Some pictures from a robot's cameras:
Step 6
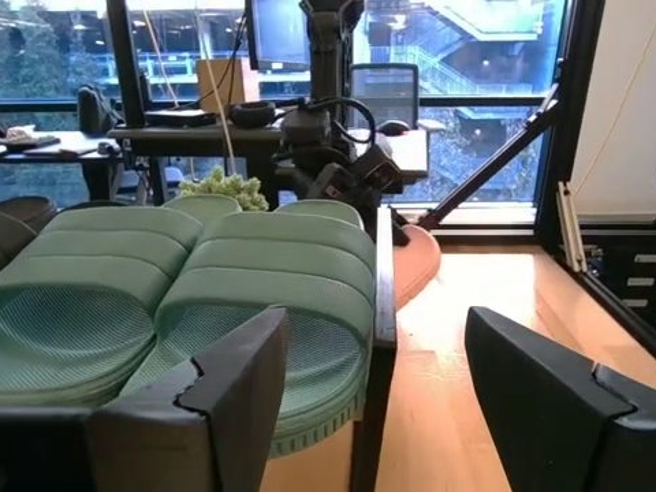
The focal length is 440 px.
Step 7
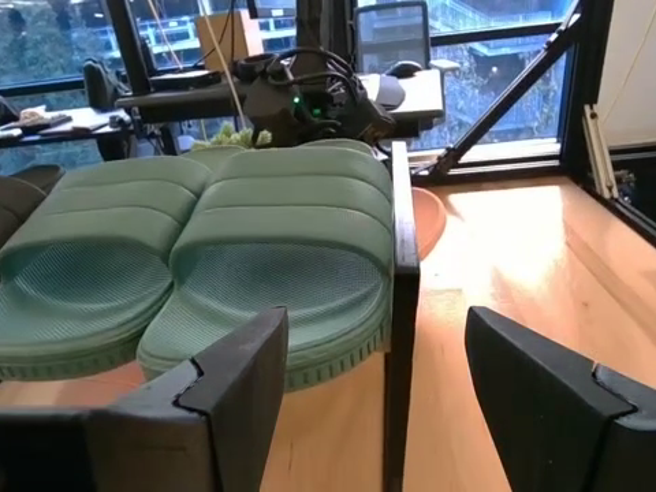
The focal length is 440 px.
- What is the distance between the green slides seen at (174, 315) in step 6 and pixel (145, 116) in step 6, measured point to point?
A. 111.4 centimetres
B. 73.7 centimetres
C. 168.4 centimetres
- A
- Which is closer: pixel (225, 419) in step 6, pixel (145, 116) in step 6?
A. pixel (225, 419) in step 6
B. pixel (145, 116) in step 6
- A
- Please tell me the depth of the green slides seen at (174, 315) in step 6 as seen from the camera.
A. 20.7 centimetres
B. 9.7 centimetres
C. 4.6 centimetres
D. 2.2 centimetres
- A
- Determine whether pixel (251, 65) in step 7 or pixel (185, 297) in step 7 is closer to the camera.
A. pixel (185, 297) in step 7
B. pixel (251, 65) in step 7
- A
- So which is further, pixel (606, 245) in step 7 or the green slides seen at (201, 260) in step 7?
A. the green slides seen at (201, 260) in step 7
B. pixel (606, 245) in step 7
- B
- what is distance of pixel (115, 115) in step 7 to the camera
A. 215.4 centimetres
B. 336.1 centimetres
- A
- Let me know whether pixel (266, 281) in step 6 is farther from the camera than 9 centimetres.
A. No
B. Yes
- B
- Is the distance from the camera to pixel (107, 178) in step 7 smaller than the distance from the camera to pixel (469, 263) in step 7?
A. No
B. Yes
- B
